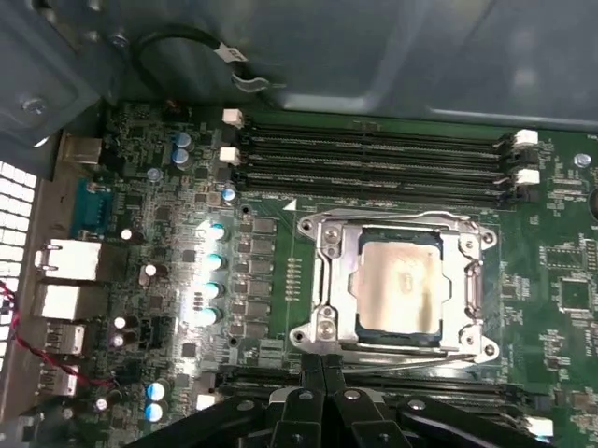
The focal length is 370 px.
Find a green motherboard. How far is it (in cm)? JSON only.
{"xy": [540, 268], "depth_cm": 18.9}
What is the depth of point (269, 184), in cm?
19.3
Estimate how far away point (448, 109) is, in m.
0.193
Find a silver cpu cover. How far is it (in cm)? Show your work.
Position in the image: (409, 289)
Opposite edges: (313, 285), (482, 289)
Size in pixels = √((482 − 313)² + (289 − 285)²) = 169 px
Real size ≈ 8.3 cm
Distance = focal length × real size / size in pixels = 370 × 8.3 / 169 = 18.2 cm
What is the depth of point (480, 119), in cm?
19.8
